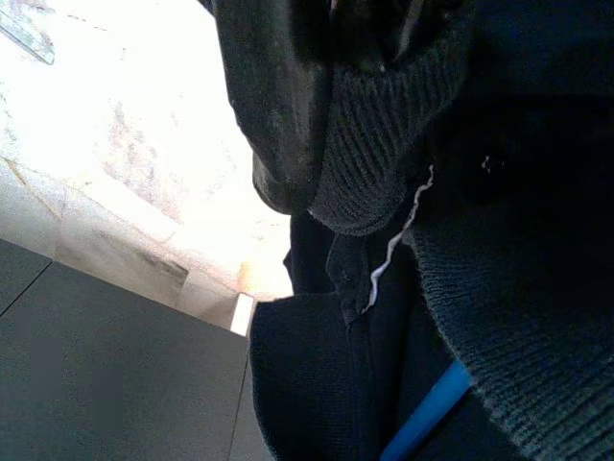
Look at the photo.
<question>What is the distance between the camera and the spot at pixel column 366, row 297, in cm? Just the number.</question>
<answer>11.8</answer>
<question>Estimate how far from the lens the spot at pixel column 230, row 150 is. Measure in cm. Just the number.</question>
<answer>75.2</answer>
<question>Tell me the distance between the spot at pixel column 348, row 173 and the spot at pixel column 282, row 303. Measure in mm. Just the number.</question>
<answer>85</answer>
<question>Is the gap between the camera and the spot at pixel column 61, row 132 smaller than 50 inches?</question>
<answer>Yes.</answer>
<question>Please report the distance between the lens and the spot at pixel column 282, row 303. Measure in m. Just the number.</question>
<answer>0.138</answer>
